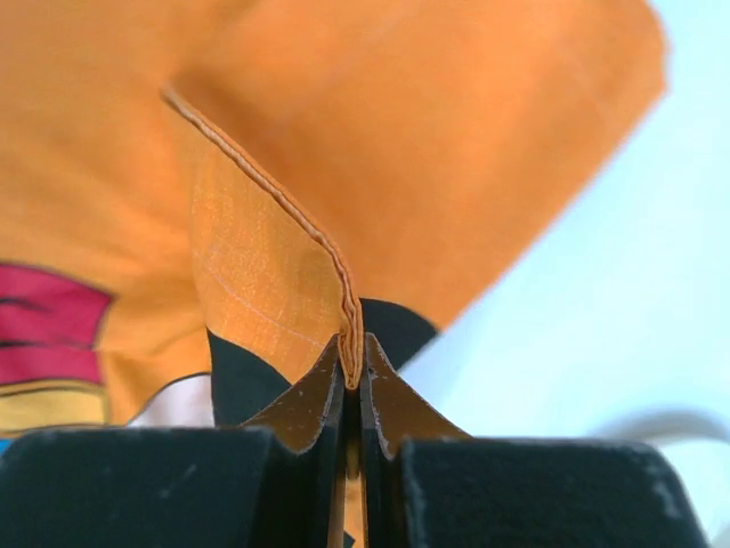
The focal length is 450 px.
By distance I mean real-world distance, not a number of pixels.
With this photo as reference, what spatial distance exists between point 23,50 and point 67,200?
6.9 cm

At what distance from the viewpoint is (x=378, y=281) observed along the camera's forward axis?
27.3 centimetres

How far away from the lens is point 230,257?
0.690 ft

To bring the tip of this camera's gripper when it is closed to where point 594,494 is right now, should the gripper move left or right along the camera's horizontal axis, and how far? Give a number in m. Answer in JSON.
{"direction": "right", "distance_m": 0.020}

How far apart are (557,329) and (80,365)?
30.6 centimetres

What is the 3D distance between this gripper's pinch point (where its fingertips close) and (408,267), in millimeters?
131

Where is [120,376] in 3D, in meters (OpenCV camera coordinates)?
(-0.147, 0.059, 0.267)

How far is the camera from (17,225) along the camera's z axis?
0.755ft

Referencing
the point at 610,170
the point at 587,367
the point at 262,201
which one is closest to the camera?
the point at 262,201

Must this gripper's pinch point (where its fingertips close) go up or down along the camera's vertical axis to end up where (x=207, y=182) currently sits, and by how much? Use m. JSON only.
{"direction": "up", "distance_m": 0.066}

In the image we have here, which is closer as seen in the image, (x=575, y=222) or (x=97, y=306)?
(x=97, y=306)

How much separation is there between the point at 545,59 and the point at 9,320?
330 millimetres

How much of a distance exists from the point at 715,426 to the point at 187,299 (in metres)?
0.43

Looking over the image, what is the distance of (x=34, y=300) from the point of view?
246 millimetres

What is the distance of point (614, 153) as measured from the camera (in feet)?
0.88

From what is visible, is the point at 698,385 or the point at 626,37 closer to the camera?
the point at 626,37

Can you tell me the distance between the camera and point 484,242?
0.28 meters

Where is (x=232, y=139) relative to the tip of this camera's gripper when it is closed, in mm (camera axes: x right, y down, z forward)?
(-60, -86, 65)

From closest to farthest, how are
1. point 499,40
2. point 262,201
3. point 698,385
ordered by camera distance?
point 262,201 < point 499,40 < point 698,385

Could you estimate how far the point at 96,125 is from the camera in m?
0.22

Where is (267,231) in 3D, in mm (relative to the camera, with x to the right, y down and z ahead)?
(-43, -21, 198)

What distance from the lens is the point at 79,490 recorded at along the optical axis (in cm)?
3.1

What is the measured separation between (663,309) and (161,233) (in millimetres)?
338

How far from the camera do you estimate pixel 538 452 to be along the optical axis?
3.3 centimetres

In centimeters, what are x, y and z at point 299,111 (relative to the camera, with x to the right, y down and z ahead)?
(-3.4, -8.6, 23.0)

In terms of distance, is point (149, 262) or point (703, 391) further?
point (703, 391)

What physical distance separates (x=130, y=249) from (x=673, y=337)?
37.4 cm
